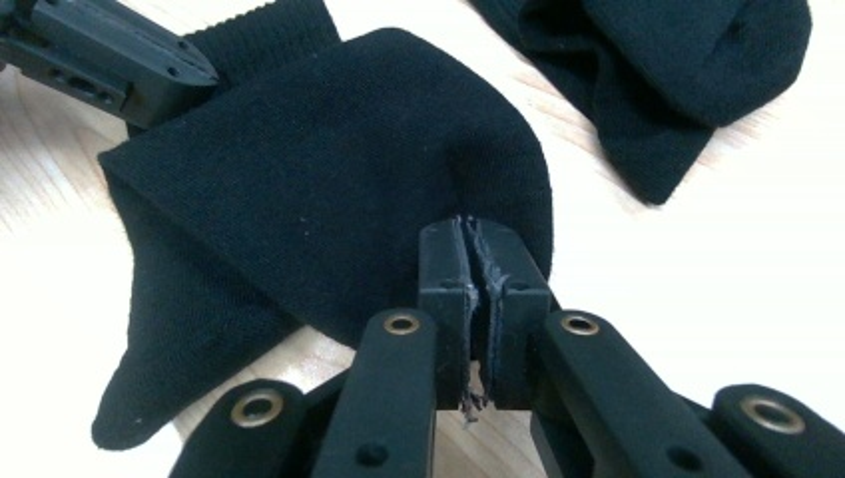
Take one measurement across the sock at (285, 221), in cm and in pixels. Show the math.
True size ≈ 9.6 cm
Opposite edges: (134, 284), (526, 121)
Size in pixels = √((526 - 134)² + (284 - 121)²) = 425 px
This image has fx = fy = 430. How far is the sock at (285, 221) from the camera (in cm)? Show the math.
Distance from the camera = focal length · true size / size in pixels = 430 · 9.6 / 425 = 9.7 cm
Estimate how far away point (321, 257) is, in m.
0.094
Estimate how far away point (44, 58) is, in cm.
10.2
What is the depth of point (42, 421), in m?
0.102
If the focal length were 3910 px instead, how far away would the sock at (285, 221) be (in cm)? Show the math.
Distance from the camera = focal length · true size / size in pixels = 3910 · 9.6 / 425 = 88.3 cm
